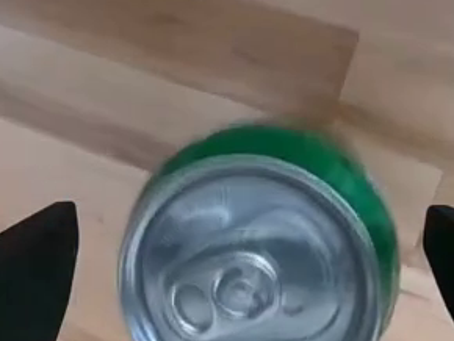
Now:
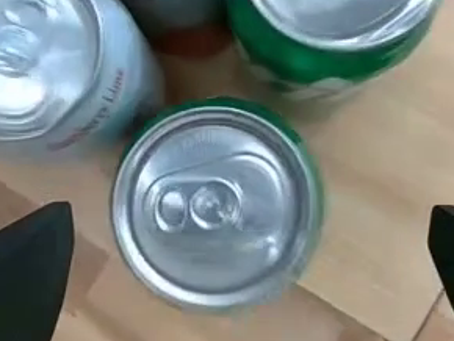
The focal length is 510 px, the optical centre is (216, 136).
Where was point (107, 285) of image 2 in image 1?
[362, 78]
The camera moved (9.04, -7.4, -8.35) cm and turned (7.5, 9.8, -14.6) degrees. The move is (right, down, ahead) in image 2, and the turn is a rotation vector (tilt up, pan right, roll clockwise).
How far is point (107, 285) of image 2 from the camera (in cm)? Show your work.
Same point in image 1: (362, 78)
Lens distortion: small
Without the rotation = (362, 78) rotated by (-7.5, -9.8, 14.6) degrees = (273, 172)
Shift in x = 273 - 107 = 166 px
Pixels from centre = 273 - 216 = 57 px
Depth = (focal length × move right - pixels from centre × move ahead) / shift = (510 × 9.04 - 57 × (-8.35)) / 166 = (4610.4 - (-475.95)) / 166 = 5086.35 / 166 = 30.6 cm
